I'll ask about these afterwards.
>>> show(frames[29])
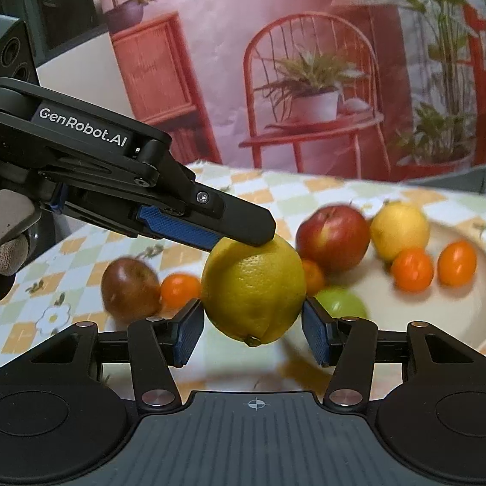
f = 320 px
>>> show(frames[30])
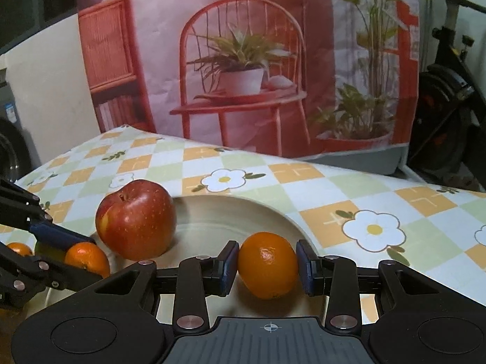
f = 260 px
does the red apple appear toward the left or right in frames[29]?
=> right
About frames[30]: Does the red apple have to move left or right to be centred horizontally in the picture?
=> right
